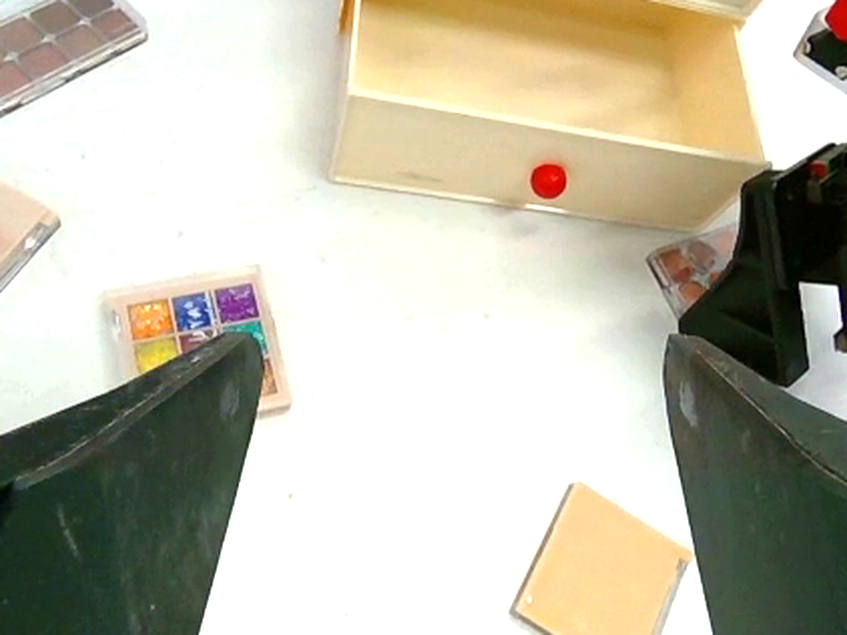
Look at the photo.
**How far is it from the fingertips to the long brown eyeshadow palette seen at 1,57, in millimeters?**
The long brown eyeshadow palette seen at 1,57 lies roughly 362mm from the fingertips.

